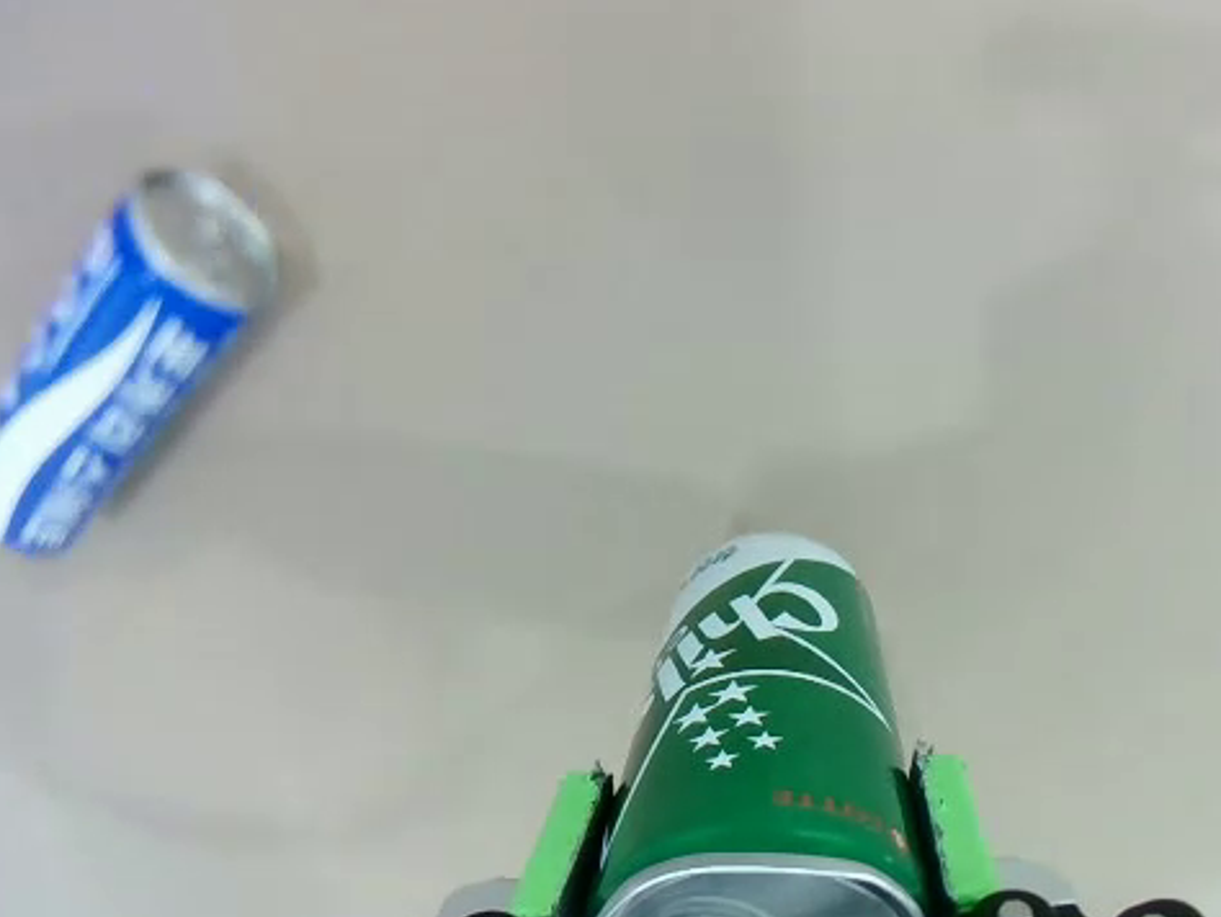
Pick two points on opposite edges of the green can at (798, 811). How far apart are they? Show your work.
Real size: about 3.9 cm
Edges: (619, 811), (910, 811)
Size in the image = 910 - 619 = 291 px
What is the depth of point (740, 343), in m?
0.243
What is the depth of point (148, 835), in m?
0.355
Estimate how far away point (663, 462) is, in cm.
25.8
